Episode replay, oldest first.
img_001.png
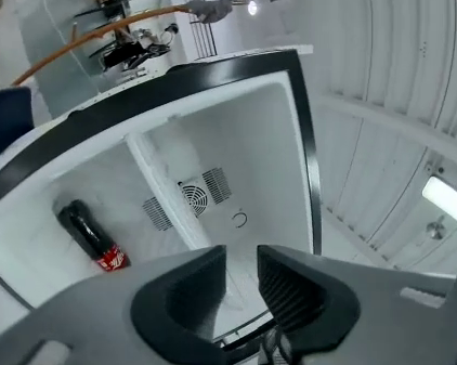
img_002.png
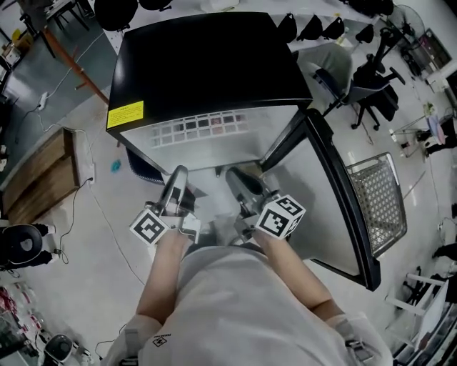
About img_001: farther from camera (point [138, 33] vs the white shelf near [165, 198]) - point [138, 33]
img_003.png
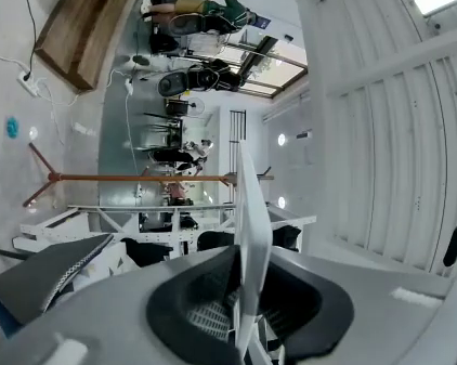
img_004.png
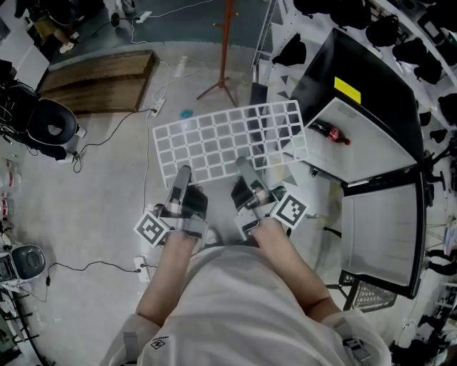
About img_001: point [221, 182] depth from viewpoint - 39 centimeters
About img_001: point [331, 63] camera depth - 132 centimeters
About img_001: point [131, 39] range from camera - 220 centimeters
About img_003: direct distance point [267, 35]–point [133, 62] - 272 centimeters
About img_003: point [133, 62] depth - 172 centimeters
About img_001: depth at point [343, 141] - 173 centimeters
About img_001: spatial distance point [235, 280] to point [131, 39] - 391 centimeters
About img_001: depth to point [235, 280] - 36 centimeters
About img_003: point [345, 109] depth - 163 centimeters
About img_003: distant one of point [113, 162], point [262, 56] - point [262, 56]
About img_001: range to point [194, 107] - 13 centimeters
